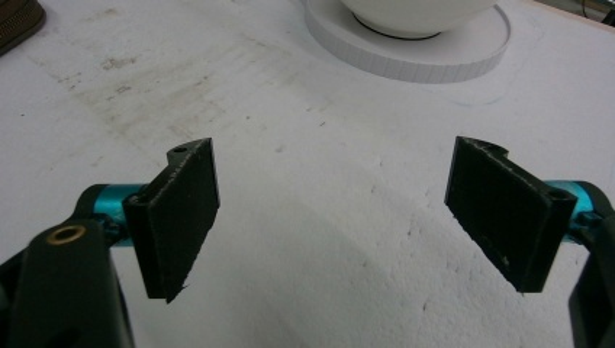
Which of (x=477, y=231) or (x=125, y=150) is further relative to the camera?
(x=125, y=150)

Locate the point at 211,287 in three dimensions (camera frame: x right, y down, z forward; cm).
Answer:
(-3.8, 4.6, 12.6)

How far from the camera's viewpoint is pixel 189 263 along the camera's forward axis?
3.42 inches

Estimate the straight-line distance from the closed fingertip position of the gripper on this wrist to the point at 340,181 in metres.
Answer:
0.051

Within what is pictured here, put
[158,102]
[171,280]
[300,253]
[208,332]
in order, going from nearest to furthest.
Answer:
[171,280] → [208,332] → [300,253] → [158,102]

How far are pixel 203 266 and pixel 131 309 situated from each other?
3.0 centimetres

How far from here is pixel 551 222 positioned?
70 millimetres

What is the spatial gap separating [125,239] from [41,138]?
13.8 centimetres

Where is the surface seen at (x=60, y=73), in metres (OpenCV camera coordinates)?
(-0.159, -0.065, 0.202)

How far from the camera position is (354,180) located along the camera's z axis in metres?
0.164

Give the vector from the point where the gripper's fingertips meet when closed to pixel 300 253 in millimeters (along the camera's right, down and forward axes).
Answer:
(-11, 28, 25)

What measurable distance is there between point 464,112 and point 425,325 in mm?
141

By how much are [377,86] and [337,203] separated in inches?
4.01

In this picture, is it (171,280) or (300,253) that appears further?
(300,253)

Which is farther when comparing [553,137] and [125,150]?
[553,137]

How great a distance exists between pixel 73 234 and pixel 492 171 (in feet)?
0.341

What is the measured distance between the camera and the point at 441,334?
12.1 cm

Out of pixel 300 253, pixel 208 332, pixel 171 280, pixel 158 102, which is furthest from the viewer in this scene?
pixel 158 102

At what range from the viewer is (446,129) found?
7.59 inches

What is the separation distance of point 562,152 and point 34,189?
28.5 cm

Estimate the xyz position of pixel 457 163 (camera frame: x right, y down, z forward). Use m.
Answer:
(0.050, -0.003, 0.103)

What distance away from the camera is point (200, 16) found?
25.8 centimetres

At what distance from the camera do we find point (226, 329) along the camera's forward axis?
0.383ft

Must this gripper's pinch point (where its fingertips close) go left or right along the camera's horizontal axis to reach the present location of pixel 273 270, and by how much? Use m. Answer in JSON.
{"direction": "left", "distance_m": 0.023}

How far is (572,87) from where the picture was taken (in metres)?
0.231

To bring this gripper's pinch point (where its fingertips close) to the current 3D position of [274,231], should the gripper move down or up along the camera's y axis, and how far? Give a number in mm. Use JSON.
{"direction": "down", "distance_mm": 20}

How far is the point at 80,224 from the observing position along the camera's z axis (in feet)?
0.222
